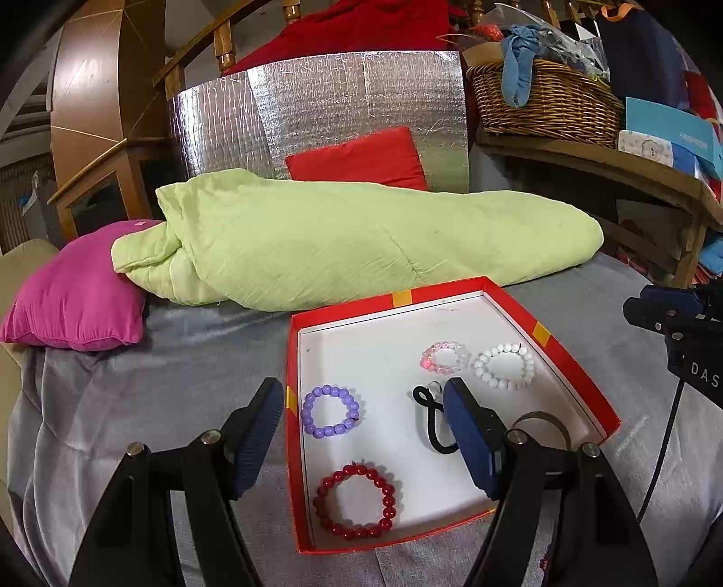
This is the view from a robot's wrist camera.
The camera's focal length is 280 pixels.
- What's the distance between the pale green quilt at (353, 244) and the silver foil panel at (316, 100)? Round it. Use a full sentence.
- The vector from the pale green quilt at (353, 244) to the silver foil panel at (316, 100) has a length of 69 centimeters.
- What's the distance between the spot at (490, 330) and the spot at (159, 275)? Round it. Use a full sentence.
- The vector from the spot at (490, 330) to the spot at (159, 275) has a length of 46 centimeters.
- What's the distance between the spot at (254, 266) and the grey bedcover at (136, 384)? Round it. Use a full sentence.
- The vector from the spot at (254, 266) to the grey bedcover at (136, 384) has a length of 27 centimeters.
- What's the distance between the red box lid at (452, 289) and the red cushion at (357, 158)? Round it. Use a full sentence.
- The vector from the red box lid at (452, 289) to the red cushion at (357, 158) has a length of 61 centimeters.
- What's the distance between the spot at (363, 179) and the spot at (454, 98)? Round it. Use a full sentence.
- The vector from the spot at (363, 179) to the spot at (454, 98) has a length of 45 centimeters.
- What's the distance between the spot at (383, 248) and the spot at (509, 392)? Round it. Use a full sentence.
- The vector from the spot at (383, 248) to the spot at (509, 392) has a length of 22 centimeters.
